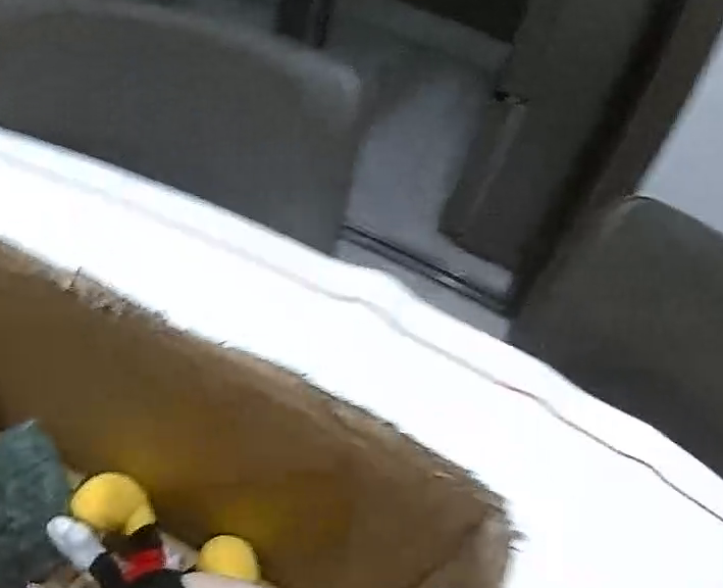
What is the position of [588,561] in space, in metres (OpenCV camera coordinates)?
(0.145, 0.150, 0.339)

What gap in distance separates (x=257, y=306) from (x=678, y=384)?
13.00 inches

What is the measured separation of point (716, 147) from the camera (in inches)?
40.56

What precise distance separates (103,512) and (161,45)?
0.363 meters

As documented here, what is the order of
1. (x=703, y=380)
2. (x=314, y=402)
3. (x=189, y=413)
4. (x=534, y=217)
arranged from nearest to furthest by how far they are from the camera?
(x=314, y=402) < (x=189, y=413) < (x=703, y=380) < (x=534, y=217)

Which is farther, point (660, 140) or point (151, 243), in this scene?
point (660, 140)

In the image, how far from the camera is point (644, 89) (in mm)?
1054

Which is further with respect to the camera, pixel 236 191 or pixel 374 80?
pixel 374 80

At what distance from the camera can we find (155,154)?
18.56 inches

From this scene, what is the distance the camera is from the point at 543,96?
1.356 meters

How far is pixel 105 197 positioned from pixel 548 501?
1.223 ft

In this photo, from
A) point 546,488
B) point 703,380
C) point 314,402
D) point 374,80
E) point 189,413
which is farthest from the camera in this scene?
point 374,80

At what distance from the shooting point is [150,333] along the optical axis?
0.182 meters

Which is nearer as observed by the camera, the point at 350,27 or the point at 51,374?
the point at 51,374

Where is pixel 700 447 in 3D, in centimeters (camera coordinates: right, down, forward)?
(28.8, 10.6, 46.0)

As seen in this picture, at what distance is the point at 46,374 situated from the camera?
219 millimetres

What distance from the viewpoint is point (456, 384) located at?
0.402 metres

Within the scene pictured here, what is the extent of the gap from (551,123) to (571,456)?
1155 millimetres

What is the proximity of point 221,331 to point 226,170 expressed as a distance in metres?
0.144

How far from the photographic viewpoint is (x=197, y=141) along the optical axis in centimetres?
46.1

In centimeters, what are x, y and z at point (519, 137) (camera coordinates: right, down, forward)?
(38.4, -38.0, 144.3)

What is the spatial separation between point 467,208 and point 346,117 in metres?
1.266

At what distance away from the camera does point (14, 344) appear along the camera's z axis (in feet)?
0.704
